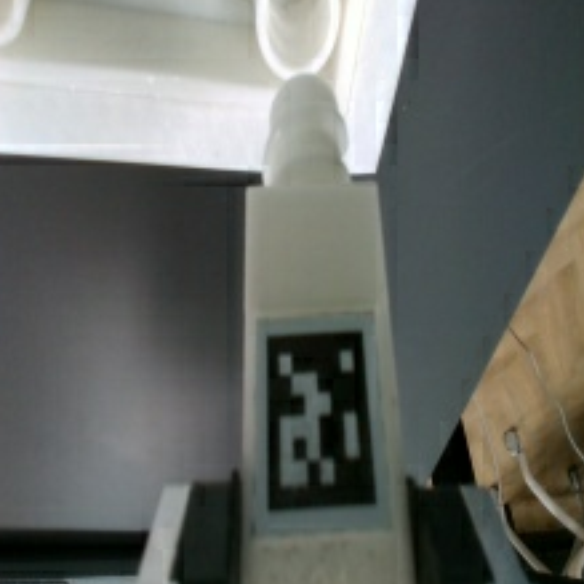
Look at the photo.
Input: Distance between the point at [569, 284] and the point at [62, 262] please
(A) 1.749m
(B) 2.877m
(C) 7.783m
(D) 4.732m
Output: (A)
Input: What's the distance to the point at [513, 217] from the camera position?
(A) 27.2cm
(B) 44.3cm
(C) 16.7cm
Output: (A)
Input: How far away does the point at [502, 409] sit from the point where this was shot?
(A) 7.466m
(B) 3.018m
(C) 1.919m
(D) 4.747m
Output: (C)
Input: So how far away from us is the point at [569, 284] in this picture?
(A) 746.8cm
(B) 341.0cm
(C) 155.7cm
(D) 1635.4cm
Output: (C)
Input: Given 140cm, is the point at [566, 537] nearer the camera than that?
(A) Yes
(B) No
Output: (B)
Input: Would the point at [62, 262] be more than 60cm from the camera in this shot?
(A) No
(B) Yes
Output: (A)
